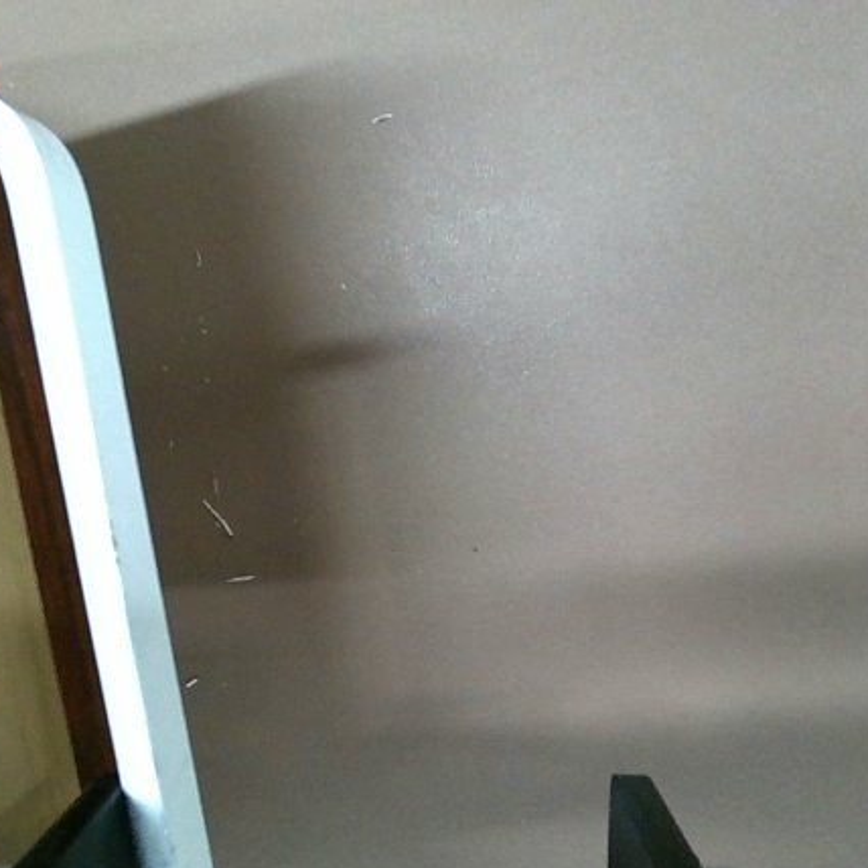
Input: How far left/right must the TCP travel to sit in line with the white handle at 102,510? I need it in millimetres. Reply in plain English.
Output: For the fingers to line up with the white handle at 102,510, the hand should shift 45 mm left.
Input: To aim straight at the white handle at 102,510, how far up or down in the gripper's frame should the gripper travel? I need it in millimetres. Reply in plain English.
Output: Viewed through the wrist-mounted camera, the white handle at 102,510 is displaced vertically from the gripper's boresight by 62 mm up.
